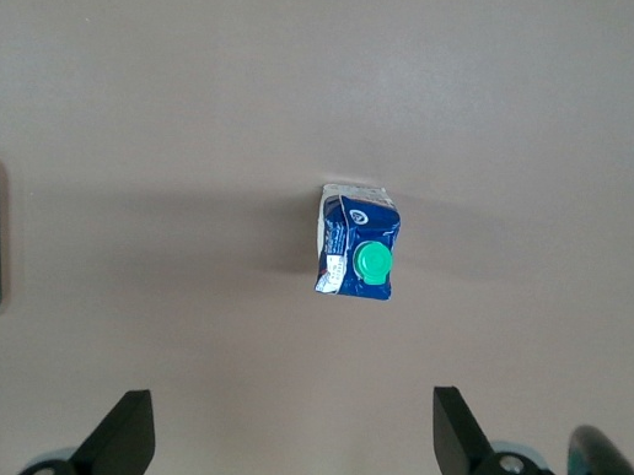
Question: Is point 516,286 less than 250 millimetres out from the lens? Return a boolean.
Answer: false

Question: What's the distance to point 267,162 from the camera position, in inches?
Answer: 22.7 inches

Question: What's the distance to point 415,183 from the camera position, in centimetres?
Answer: 57.7 centimetres

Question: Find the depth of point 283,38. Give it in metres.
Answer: 0.545 metres

